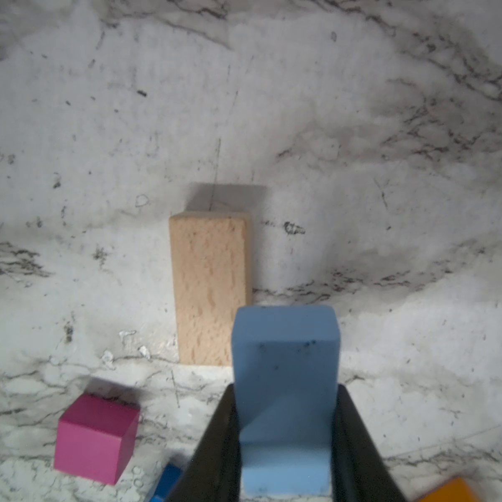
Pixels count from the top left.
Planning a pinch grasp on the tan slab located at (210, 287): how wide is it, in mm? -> 30 millimetres
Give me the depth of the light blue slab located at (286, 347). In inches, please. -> 2.8 inches
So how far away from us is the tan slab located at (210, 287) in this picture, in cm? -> 10.9 centimetres
